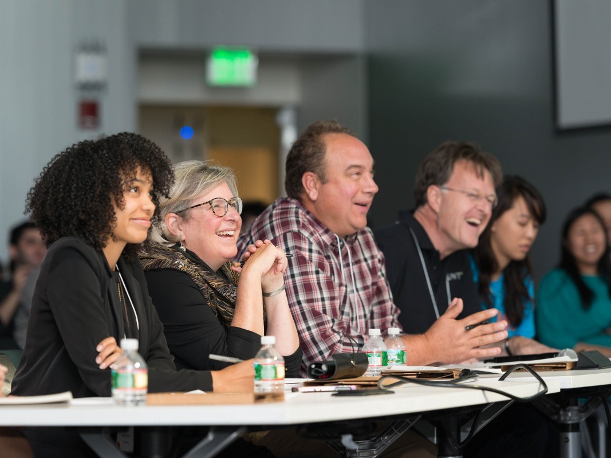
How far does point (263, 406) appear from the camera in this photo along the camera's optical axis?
10.1 ft

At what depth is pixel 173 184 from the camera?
4.51 m

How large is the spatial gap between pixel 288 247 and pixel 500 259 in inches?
85.5

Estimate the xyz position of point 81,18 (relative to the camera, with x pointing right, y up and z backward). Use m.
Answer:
(-1.78, 1.67, -13.89)

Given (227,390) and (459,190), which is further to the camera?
(459,190)

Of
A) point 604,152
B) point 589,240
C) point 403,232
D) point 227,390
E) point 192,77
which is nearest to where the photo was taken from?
point 227,390

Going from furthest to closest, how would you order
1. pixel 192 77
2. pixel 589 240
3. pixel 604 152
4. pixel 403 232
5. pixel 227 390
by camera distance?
1. pixel 192 77
2. pixel 604 152
3. pixel 589 240
4. pixel 403 232
5. pixel 227 390

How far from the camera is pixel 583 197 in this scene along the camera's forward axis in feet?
36.0

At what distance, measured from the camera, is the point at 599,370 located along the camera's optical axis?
502cm

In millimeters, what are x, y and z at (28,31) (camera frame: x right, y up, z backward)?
(-2102, 1504, -13304)

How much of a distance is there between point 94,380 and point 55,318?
0.18 metres

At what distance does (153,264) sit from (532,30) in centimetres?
758

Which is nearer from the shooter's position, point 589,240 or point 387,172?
point 589,240

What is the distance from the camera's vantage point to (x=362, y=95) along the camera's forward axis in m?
16.2

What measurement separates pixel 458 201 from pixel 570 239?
180 centimetres

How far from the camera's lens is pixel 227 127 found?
22562mm

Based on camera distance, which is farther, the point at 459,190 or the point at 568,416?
the point at 459,190

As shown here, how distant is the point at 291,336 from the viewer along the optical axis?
16.1 feet

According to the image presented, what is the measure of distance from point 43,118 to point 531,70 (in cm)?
384

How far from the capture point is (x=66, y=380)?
3793 millimetres

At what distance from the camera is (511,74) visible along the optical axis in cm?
1234

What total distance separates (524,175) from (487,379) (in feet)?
25.0

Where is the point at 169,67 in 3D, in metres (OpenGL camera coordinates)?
(-1.31, 1.55, -16.81)
